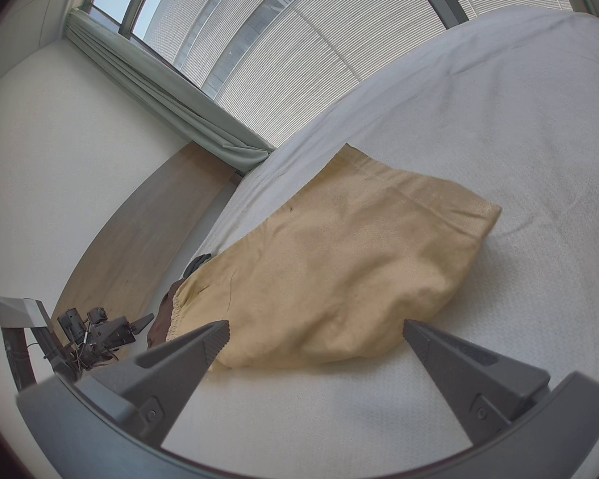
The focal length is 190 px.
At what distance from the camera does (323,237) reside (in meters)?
0.180

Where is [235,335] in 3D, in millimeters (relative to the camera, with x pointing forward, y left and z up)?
(181, 67, -99)

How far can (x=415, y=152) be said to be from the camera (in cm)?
16.9

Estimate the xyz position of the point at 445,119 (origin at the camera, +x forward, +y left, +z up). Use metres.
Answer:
(0.157, -0.171, 0.141)

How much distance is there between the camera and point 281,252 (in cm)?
21.7

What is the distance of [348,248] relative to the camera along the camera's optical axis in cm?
14.2

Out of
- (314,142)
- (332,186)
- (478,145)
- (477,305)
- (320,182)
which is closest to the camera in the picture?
(477,305)

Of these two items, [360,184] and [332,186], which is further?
[332,186]

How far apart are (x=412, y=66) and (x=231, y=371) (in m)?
0.789

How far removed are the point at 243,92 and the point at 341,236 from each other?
4.424ft

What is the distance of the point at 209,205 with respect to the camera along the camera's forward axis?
1.113m

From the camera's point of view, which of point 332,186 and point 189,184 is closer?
point 332,186

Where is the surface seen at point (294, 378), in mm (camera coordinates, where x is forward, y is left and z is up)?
(124, 5, -105)

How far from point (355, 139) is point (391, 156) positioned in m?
0.145

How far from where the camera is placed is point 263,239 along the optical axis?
0.293 metres

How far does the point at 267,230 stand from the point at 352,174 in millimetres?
157

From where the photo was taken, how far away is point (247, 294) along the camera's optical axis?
0.207 metres

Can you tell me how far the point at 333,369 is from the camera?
109 mm

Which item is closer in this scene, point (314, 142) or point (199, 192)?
point (314, 142)

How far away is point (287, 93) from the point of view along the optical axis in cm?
98.1

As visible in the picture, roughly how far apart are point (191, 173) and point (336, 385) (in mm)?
1307

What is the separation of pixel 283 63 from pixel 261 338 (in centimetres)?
129.1

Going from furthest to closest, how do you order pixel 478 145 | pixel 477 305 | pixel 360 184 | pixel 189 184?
1. pixel 189 184
2. pixel 360 184
3. pixel 478 145
4. pixel 477 305
